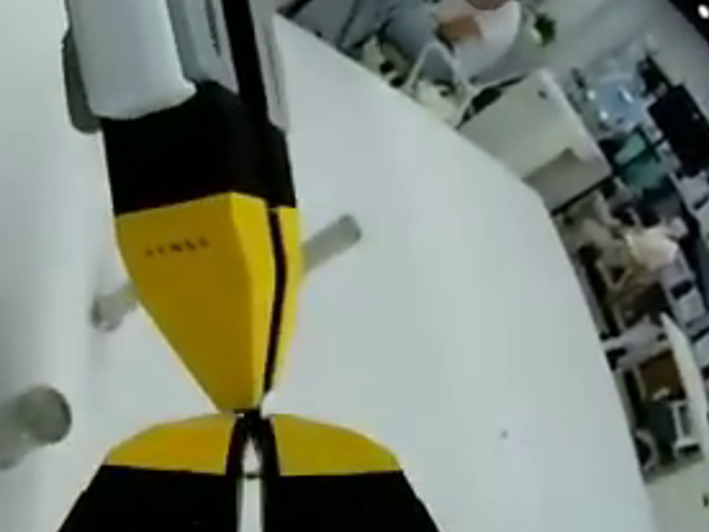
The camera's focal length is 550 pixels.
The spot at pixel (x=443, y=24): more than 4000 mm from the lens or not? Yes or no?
No.

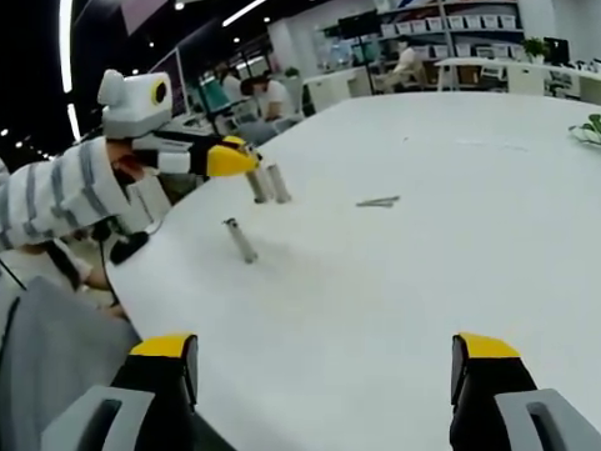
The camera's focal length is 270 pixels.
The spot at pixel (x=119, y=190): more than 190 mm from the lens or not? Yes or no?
Yes.

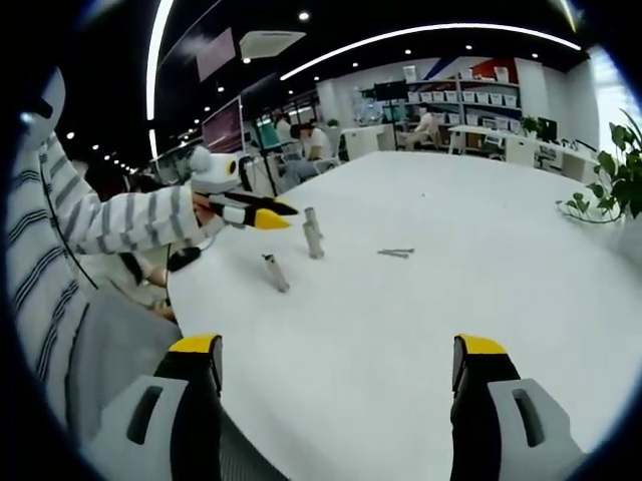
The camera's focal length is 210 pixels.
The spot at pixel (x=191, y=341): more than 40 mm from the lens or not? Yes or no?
Yes.

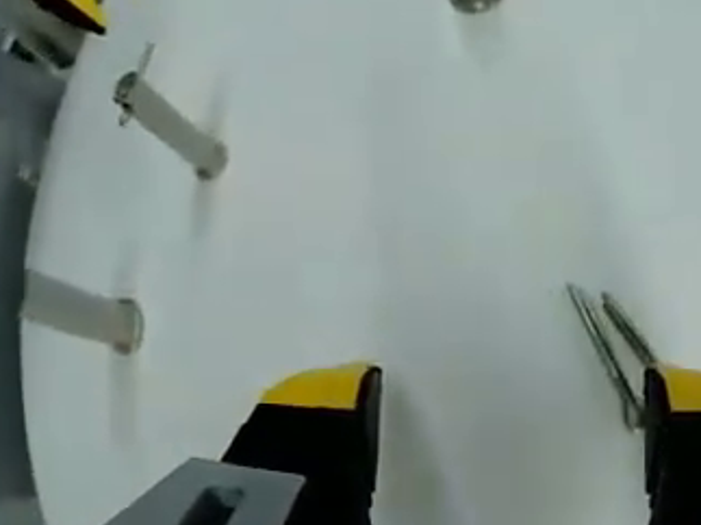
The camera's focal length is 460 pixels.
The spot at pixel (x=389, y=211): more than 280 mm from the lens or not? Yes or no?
No.

